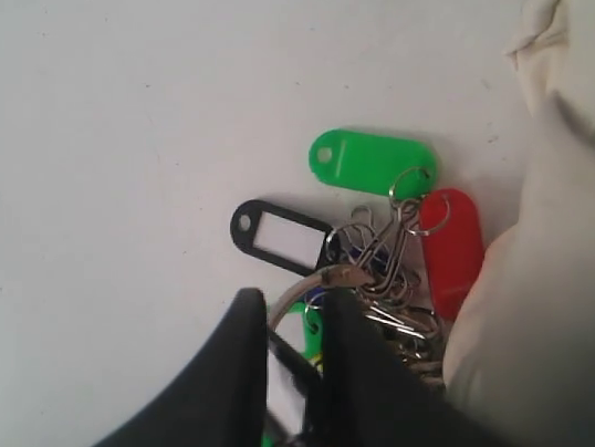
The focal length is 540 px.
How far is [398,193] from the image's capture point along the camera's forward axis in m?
0.201

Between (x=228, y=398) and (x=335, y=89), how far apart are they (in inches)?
6.11

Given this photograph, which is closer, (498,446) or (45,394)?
(498,446)

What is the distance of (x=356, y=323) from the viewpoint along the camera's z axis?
0.100 meters

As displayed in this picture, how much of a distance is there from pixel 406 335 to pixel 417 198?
48 millimetres

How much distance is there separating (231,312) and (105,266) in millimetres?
148

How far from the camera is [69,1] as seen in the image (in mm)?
233

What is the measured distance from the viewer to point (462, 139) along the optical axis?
201 mm

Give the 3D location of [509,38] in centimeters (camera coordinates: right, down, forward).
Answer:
(7.7, -6.7, 19.6)

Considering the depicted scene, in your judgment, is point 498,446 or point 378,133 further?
point 378,133

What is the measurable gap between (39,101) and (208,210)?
0.094 metres

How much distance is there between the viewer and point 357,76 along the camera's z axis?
0.208m

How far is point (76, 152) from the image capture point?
23.6 cm

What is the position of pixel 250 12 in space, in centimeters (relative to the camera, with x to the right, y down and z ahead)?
(-1.9, -8.6, 21.6)

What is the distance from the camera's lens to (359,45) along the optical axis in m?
0.207

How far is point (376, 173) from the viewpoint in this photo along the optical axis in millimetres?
202

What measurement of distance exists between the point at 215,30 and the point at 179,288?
10.8 cm

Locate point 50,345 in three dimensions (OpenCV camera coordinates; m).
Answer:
(-0.108, 0.053, 0.243)

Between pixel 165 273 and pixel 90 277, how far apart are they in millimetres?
35

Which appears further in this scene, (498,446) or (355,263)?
(355,263)

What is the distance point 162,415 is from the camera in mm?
73
